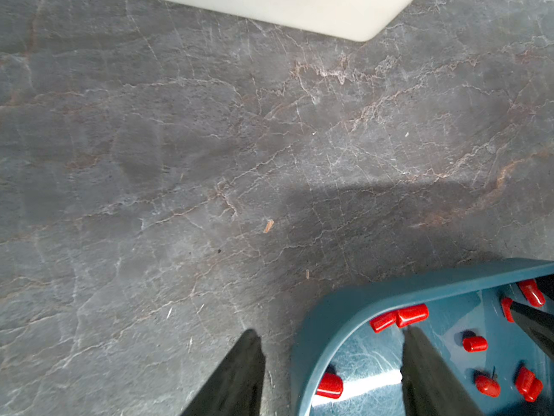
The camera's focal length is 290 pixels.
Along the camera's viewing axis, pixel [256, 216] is 18.2 cm out.
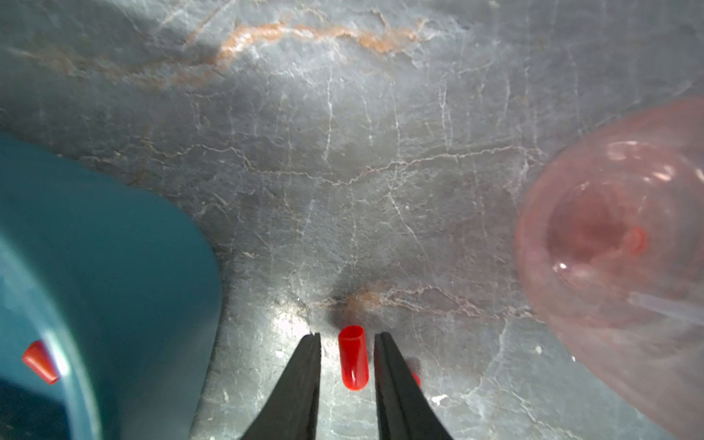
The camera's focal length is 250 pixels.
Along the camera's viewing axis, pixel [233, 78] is 10.1 cm out.
